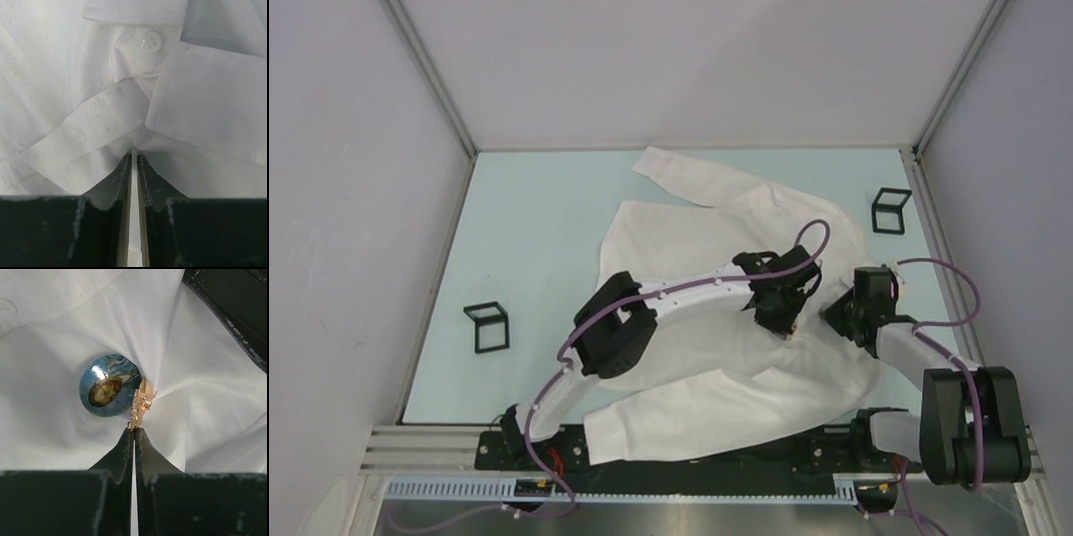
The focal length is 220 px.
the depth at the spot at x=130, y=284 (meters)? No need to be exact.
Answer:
0.12 m.
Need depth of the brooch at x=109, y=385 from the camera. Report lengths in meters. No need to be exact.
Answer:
0.15 m.
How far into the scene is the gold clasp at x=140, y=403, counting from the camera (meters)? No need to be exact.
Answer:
0.15 m.
